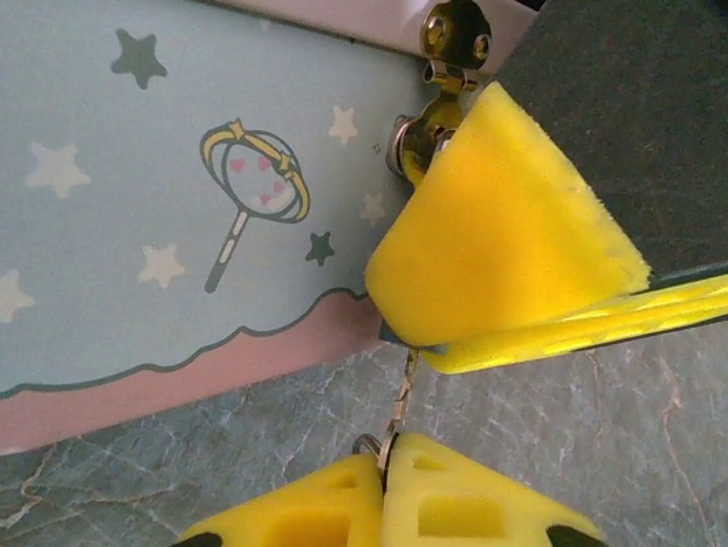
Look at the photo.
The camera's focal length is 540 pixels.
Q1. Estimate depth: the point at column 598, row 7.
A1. I'd say 0.073 m.

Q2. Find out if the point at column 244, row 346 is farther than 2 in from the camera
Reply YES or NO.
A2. YES

